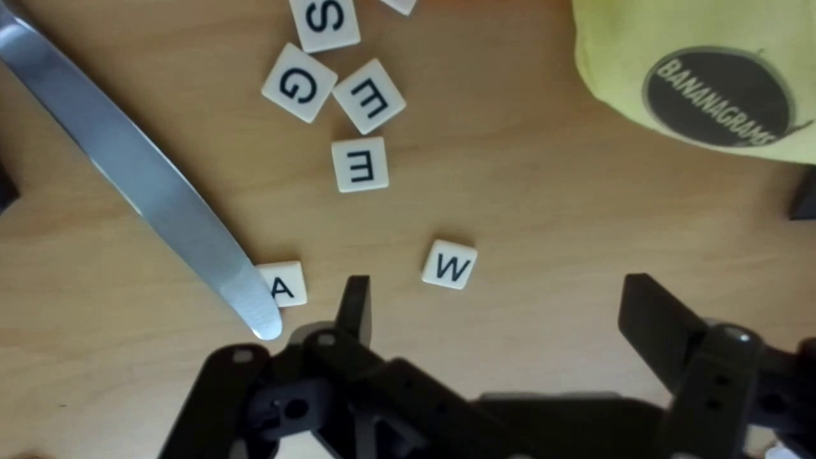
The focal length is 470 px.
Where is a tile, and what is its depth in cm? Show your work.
Position in the image: (301, 80)
Opposite edges: (273, 67), (325, 99)
Size in the image = √((325 - 273)² + (99 - 67)²) = 61 px
Physical size ≈ 1.9 cm
Depth = focal length · physical size / size in the image = 470 · 1.9 / 61 = 14.6 cm
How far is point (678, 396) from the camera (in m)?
0.087
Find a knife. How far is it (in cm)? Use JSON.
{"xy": [129, 160], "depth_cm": 15.6}
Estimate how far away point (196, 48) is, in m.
0.145
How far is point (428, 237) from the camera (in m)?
0.186
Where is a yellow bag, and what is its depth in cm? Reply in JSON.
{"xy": [698, 65], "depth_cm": 13.1}
